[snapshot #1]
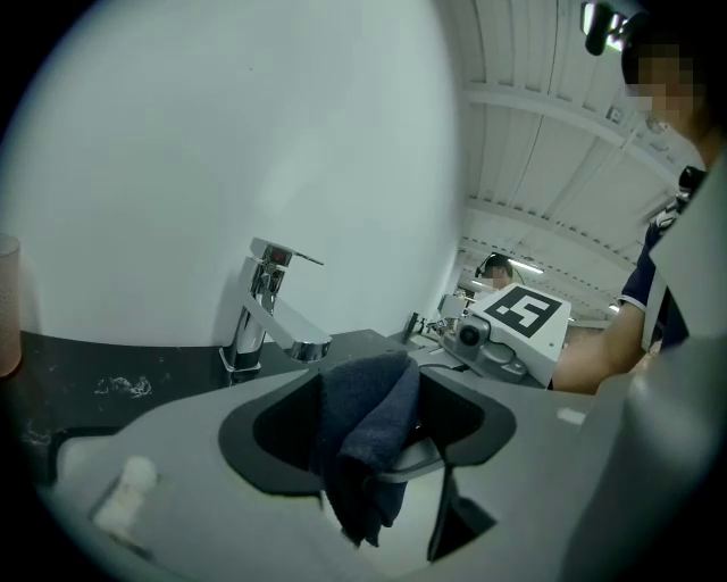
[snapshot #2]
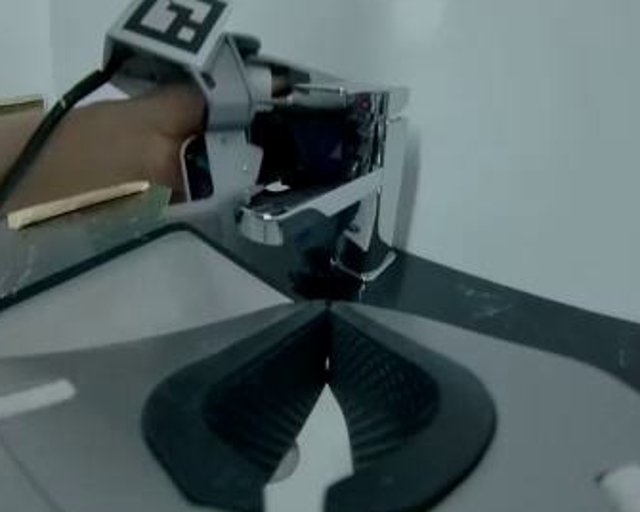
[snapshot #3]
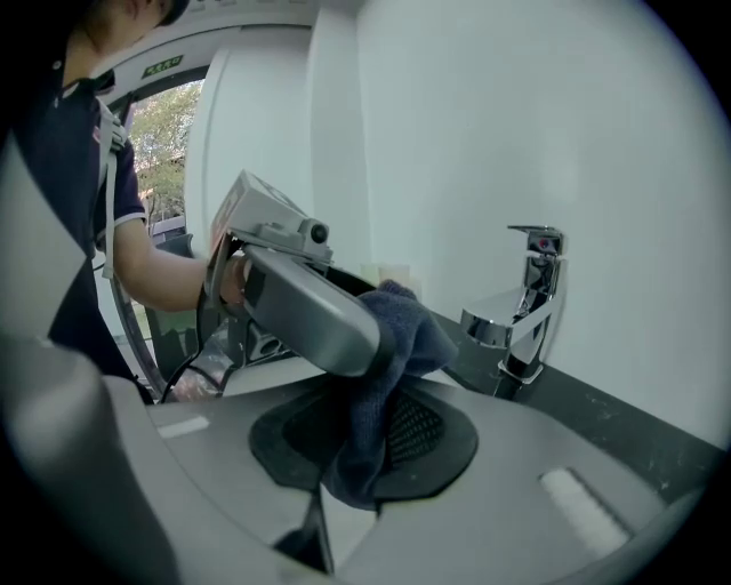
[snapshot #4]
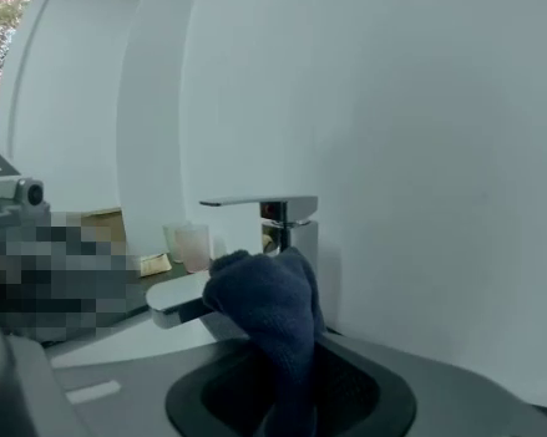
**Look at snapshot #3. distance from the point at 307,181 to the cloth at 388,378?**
643 millimetres

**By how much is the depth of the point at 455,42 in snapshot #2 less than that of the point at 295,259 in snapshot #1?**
115 millimetres

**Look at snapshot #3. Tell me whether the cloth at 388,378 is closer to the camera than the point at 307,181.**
yes

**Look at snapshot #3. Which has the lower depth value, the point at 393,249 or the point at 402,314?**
the point at 402,314

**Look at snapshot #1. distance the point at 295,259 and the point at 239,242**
108 millimetres

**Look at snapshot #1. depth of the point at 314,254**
331 millimetres

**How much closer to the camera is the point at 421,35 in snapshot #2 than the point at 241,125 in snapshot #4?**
126 millimetres

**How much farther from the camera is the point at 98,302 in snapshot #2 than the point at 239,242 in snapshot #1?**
46 millimetres

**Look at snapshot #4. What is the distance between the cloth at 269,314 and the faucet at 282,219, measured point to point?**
90 millimetres

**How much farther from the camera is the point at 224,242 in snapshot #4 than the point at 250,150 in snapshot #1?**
261 millimetres

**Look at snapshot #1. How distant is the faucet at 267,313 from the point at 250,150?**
214 millimetres

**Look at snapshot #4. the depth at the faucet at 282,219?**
153 millimetres

